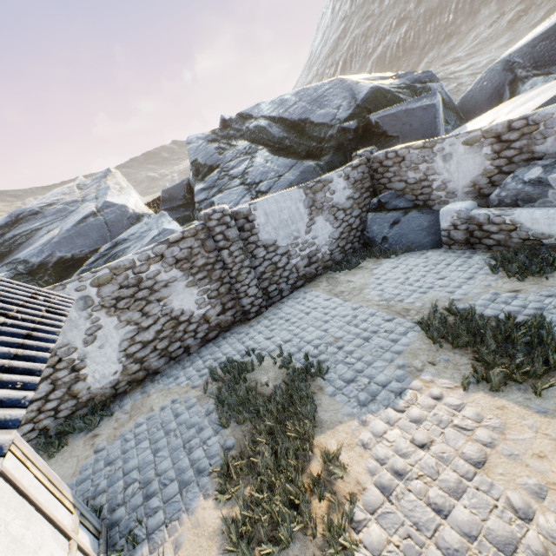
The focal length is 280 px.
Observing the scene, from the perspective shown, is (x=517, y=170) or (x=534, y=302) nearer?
(x=534, y=302)

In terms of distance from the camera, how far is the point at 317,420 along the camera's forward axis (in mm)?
4336

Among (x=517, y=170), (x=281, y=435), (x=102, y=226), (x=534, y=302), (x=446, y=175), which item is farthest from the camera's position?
(x=102, y=226)

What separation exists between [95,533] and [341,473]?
327 centimetres

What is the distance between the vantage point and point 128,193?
16.2 m

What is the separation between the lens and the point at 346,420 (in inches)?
164

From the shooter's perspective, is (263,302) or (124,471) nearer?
(124,471)

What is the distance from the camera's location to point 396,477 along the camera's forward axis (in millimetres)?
3287

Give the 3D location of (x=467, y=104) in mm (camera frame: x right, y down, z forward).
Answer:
(9869, -9011, 14453)

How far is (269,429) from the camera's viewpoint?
443cm

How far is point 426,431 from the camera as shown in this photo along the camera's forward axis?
3.65 meters

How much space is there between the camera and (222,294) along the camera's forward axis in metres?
7.61

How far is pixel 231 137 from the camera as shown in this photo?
16.2 meters

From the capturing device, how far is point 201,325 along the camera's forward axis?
7449 millimetres

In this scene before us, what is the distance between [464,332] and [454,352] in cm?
39

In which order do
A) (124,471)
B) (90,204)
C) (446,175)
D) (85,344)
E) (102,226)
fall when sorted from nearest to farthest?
(124,471) → (85,344) → (446,175) → (102,226) → (90,204)

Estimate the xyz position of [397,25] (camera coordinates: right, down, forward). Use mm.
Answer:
(27715, -58554, 64500)

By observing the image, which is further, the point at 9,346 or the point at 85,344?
the point at 85,344

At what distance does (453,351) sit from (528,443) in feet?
5.43

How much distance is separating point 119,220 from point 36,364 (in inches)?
570

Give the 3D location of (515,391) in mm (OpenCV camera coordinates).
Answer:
(3205, 1529, 3750)

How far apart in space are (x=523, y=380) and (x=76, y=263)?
636 inches

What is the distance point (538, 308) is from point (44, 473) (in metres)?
7.75
